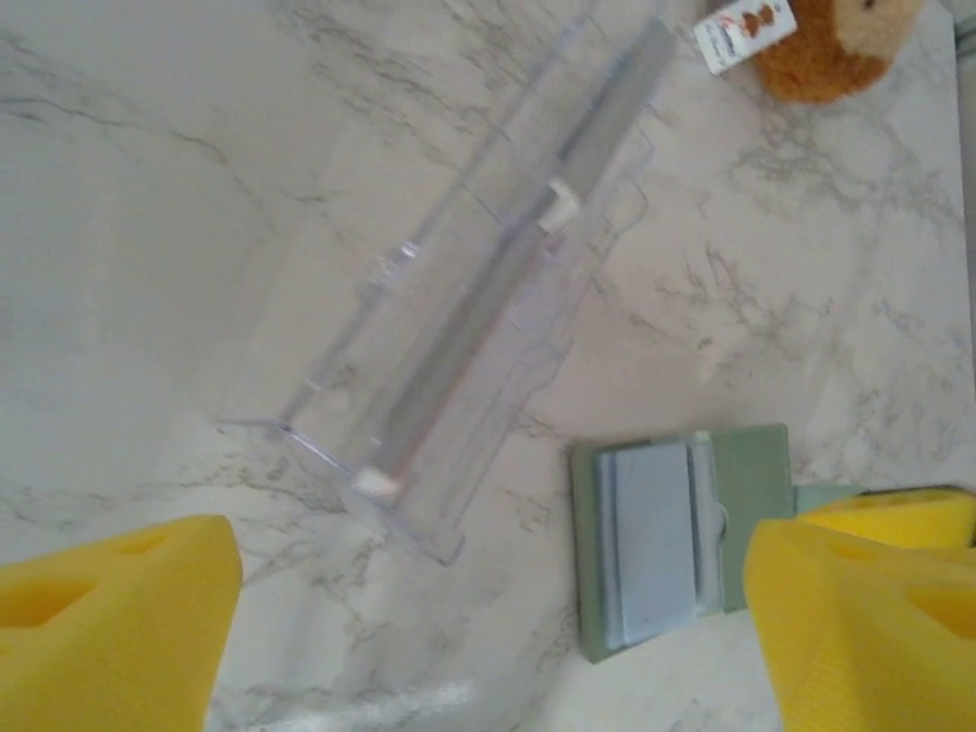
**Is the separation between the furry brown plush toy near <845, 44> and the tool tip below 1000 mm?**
yes

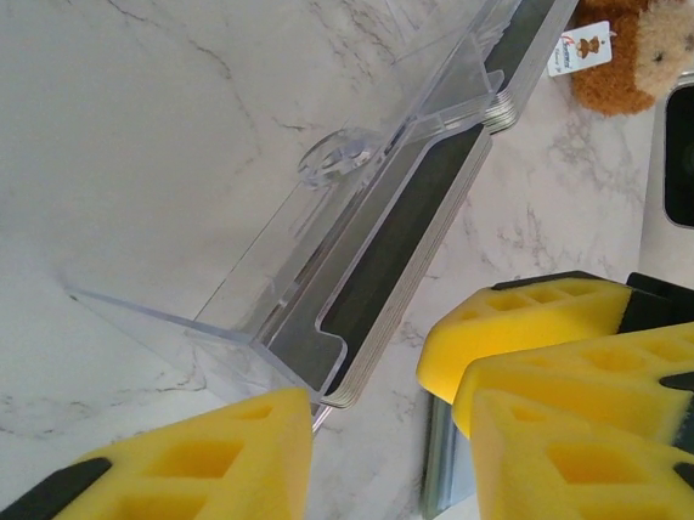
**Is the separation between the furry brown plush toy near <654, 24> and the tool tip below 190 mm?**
no

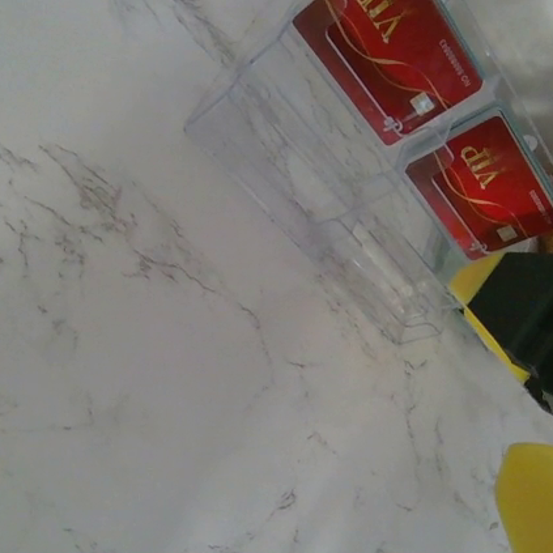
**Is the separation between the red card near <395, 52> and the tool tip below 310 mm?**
yes

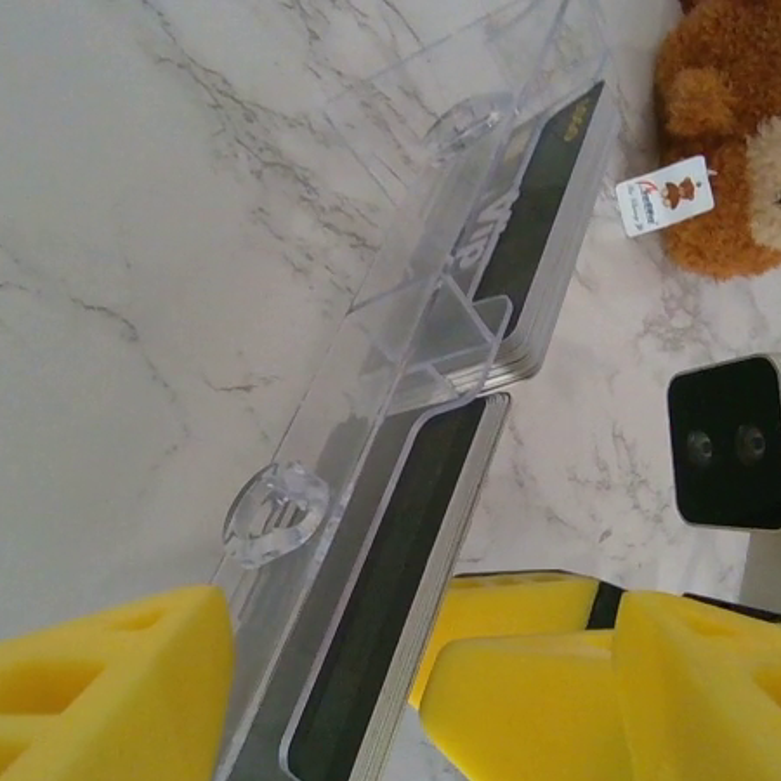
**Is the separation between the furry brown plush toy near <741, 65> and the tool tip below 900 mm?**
yes

